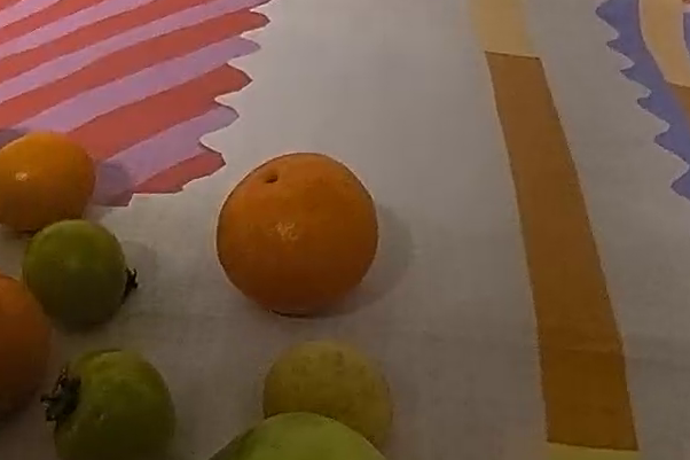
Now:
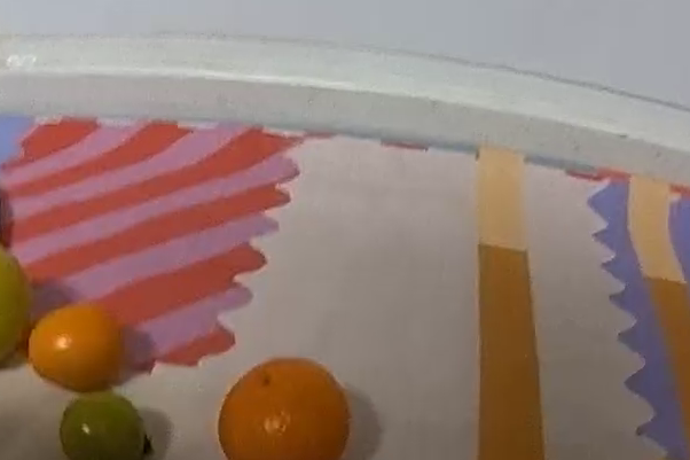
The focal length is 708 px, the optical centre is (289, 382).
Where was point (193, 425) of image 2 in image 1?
[184, 252]
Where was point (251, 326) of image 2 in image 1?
[240, 144]
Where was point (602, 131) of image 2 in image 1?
out of view
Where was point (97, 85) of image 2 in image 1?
out of view
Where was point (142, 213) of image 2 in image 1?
[104, 50]
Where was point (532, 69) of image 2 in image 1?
out of view
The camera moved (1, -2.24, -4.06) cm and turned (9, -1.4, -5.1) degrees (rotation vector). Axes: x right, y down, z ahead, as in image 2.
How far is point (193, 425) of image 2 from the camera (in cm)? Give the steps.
Same point in image 1: (184, 252)
Lens distortion: small
Without the rotation = (184, 252) rotated by (-9, 1.4, 5.1) degrees = (210, 357)
Disparity in y = 357 - 425 = -68 px
Pixels from centre = 357 - 382 = -25 px
Depth = (focal length * move down - pixels from centre * move ahead) / disparity = (708 * (-2.24) - (-25) * (-4.06)) / (-68) = (-1585.92 - 101.5) / (-68) = -1687.42 / (-68) = 24.8 cm
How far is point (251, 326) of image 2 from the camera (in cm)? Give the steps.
Same point in image 1: (240, 144)
Lens distortion: too large to triangulate
Estimated depth ~ 28.3 cm
